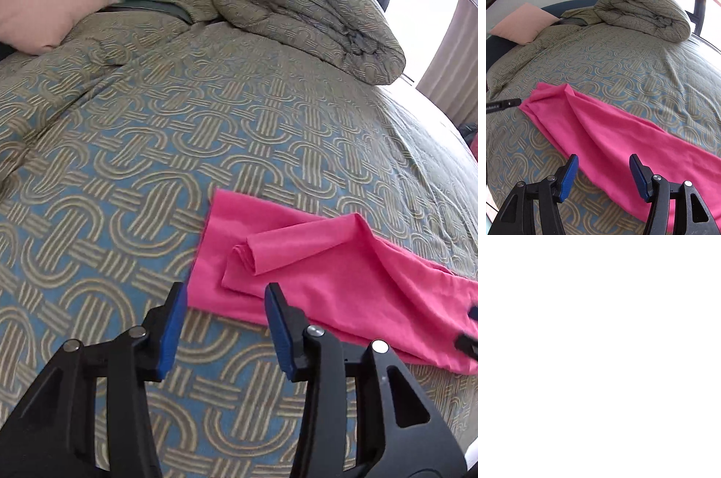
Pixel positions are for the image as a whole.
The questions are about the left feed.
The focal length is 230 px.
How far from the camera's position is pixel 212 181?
206mm

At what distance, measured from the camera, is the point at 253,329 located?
6.00 inches

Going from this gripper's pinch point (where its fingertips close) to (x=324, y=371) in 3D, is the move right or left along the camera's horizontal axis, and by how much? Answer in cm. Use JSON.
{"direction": "right", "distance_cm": 3.5}

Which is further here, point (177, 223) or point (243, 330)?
point (177, 223)

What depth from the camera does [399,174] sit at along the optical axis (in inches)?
12.25

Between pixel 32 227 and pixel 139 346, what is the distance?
17.3cm

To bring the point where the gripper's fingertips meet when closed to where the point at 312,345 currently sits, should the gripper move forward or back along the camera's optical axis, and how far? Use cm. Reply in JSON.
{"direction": "back", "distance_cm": 6.1}

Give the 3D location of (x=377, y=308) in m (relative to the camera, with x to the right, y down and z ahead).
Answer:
(0.130, 0.065, 0.174)

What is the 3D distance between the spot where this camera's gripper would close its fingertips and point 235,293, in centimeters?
3.0

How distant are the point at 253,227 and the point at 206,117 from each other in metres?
0.161

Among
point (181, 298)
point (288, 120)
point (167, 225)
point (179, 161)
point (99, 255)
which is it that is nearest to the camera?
point (181, 298)

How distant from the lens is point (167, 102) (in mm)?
250

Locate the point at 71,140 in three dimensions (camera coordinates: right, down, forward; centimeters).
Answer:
(-19.2, -11.4, 18.9)

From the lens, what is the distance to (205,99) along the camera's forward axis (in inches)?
10.57

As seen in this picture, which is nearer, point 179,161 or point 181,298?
point 181,298

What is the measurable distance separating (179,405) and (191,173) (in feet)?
0.639

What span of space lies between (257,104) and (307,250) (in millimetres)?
236

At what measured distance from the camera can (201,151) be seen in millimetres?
222

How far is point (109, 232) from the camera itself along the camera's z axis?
0.160 meters

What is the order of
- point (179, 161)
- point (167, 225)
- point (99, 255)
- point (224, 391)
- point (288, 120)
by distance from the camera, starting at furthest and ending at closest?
point (288, 120), point (179, 161), point (167, 225), point (99, 255), point (224, 391)

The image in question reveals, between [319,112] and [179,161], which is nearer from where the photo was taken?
[179,161]

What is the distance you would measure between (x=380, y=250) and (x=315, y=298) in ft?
0.313

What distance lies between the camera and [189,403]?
11.8cm

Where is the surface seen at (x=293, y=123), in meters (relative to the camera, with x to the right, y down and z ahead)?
(0.079, -0.163, 0.285)

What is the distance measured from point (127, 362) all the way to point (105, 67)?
40.7 centimetres

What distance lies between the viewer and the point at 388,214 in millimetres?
253

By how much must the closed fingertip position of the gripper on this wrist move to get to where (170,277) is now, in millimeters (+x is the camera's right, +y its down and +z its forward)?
(-40, -4, 26)
